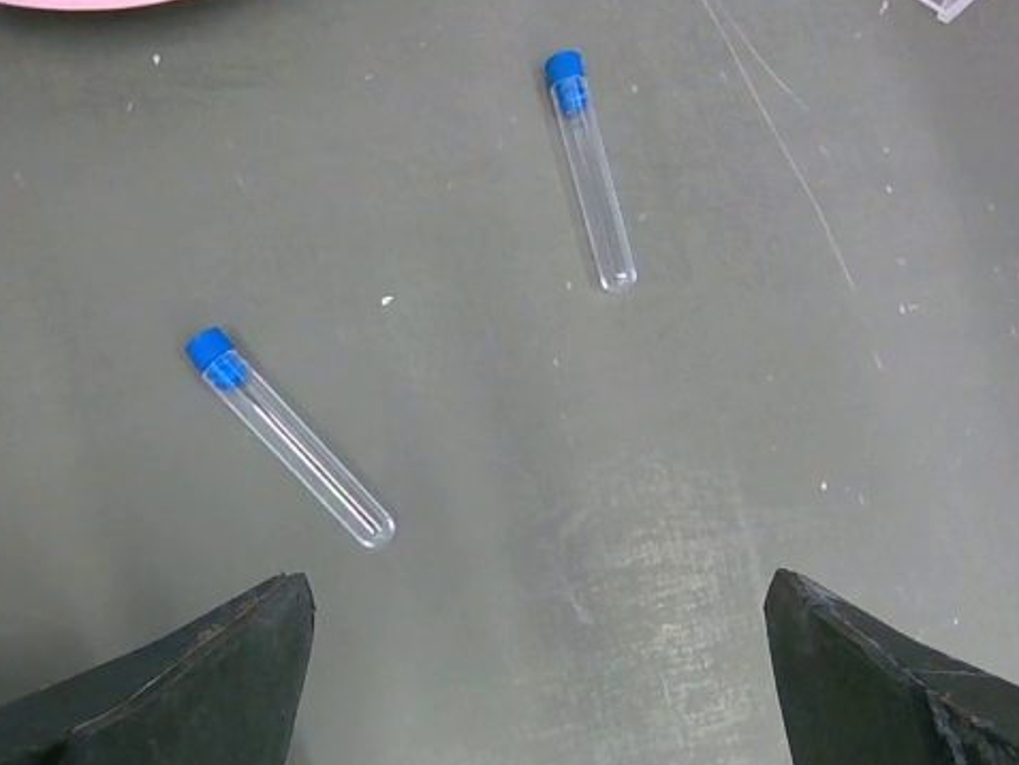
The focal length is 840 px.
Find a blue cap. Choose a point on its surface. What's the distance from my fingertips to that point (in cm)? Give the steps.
Where the fingertips would meet: at (535, 596), depth ≈ 14.9 cm
Blue cap: at (565, 65), depth ≈ 28.8 cm
Forward = object depth - fingertip depth = 28.8 - 14.9 = 13.9 cm
Right of the fingertips ≈ 1.1 cm
Down from the fingertips ≈ -16.6 cm
Total distance = sqrt(forward^2 + right^2 + down^2) = sqrt(13.9^2 + 1.1^2 + (-16.6)^2) = 21.7 cm
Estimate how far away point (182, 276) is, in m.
0.262
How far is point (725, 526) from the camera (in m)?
0.294
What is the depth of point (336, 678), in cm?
26.0
